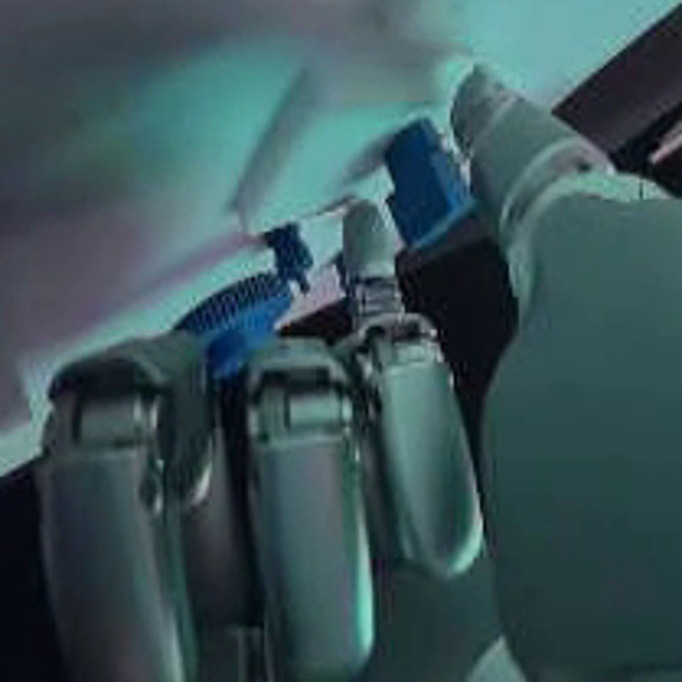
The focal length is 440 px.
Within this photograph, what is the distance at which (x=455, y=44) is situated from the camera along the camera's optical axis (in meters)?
0.094

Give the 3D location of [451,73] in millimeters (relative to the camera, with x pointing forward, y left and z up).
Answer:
(115, -29, 62)

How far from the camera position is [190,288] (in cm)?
16.5

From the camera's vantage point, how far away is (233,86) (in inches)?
3.37

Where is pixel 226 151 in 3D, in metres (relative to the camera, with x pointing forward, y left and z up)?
(0.104, 0.029, 0.036)

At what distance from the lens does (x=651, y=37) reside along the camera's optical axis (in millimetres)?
160

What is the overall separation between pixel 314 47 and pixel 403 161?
0.047m

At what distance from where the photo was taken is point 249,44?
0.077 metres

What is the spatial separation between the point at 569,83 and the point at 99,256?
0.191m

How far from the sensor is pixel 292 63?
3.45 inches

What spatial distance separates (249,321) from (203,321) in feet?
0.065

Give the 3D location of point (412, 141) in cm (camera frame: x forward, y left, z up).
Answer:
(12.2, -1.9, 4.6)

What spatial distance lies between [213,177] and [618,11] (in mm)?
139

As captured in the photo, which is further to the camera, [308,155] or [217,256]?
[217,256]

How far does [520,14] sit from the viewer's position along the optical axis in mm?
92

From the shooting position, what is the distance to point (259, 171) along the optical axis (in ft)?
0.372

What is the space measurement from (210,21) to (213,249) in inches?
3.33

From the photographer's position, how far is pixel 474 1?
80 millimetres

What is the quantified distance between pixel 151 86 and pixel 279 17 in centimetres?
2.5
